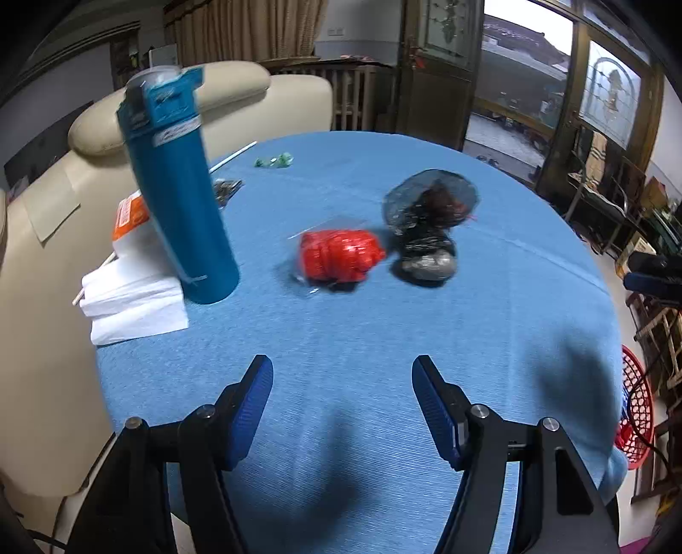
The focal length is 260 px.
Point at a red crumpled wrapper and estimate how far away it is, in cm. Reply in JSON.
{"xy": [339, 255], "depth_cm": 23.4}
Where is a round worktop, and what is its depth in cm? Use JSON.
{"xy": [490, 324], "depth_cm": 23.7}
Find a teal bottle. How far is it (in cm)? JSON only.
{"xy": [179, 192], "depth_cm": 15.8}
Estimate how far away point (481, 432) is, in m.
0.063
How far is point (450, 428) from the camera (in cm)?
6.9
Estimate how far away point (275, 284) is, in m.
0.263
